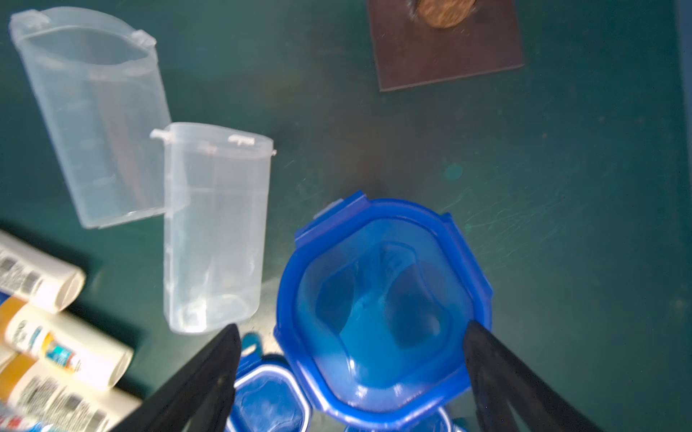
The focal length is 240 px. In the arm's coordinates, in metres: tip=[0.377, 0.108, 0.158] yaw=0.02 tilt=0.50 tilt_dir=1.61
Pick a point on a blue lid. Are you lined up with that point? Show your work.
Blue lid: pixel (387, 362)
Going straight down, the gripper lands at: (348, 332)
Offset right in the image ≈ 0.017 m
Offset up in the image ≈ -0.010 m
Image right, in the arm's axes = (cos(yaw), sin(yaw)) = (cos(0.02), sin(0.02)) = (1.000, 0.020)
Image up, in the arm's axes = (-sin(yaw), cos(yaw)) = (-0.020, 1.000)
Move = offset right × image right + offset up × image up = 0.017 × (1.000, 0.020) + (-0.010) × (-0.020, 1.000) = (0.017, -0.010) m
New position = tip + move = (0.377, 0.108) + (0.017, -0.010) = (0.394, 0.098) m
Length of the move = √(0.017² + (-0.010)²) = 0.01972 m
Lined up (within 0.02 m)? 0.01972 < 0.02, so yes
